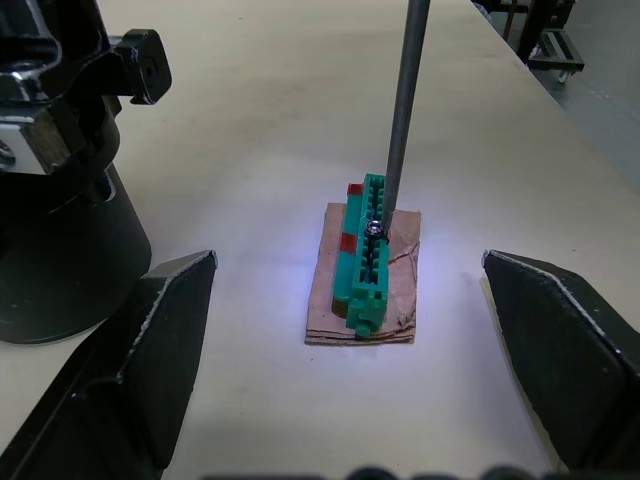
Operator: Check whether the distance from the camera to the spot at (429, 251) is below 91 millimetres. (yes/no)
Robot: No
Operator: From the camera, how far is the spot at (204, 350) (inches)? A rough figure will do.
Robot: 4 inches
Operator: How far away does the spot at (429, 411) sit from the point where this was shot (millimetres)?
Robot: 83 millimetres
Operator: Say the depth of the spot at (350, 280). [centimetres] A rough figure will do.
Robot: 10 centimetres
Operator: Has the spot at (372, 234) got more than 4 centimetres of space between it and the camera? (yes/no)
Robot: Yes
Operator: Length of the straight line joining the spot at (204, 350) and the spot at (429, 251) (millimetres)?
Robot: 67 millimetres
